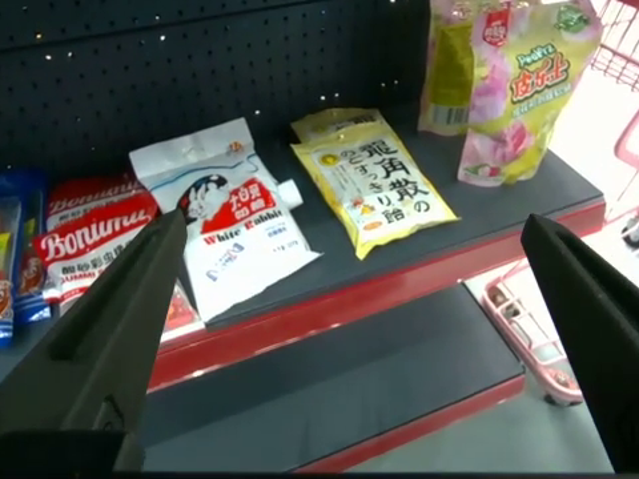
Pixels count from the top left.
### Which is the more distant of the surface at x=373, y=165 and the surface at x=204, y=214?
The surface at x=373, y=165

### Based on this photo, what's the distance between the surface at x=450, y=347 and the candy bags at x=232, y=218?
Roughly 0.542 m

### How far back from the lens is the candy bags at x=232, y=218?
Roughly 0.463 m

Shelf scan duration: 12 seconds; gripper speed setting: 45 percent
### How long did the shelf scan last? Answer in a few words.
12 seconds

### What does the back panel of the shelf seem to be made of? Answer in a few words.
Perforated metal

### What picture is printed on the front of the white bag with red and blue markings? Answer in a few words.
A cartoon rabbit

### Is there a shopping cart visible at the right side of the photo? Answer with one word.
Yes

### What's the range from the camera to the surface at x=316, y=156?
Roughly 0.546 m

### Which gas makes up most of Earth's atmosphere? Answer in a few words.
Nitrogen

